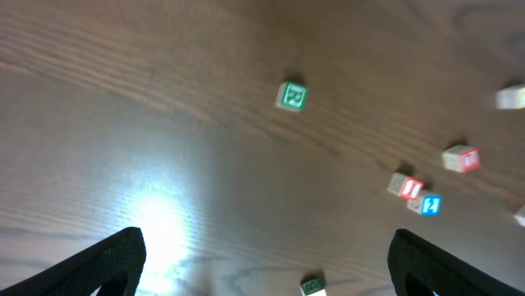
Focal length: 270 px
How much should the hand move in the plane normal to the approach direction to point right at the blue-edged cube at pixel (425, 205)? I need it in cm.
The sideways and vertical offset from the gripper's axis to the blue-edged cube at pixel (425, 205) is 24 cm right and 18 cm down.

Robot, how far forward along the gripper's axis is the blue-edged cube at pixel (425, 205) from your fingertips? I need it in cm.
The along-axis distance from the fingertips to the blue-edged cube at pixel (425, 205) works out to 25 cm.

